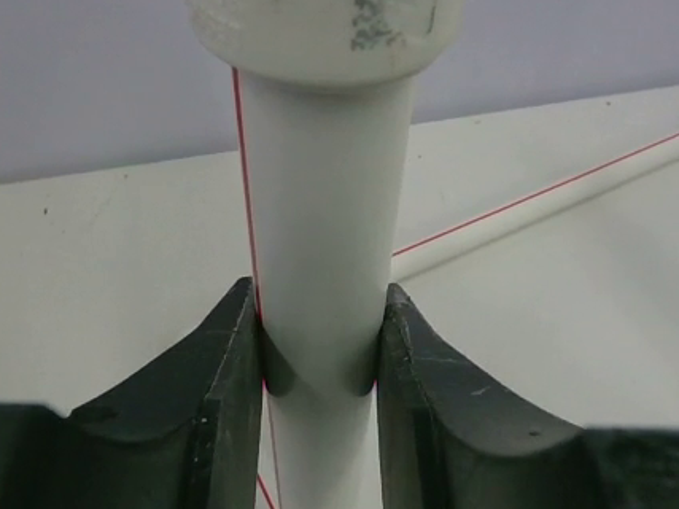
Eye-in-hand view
Question: my fingertips and the white pipe located at column 323, row 151, less than 6 inches apart?
Answer: yes

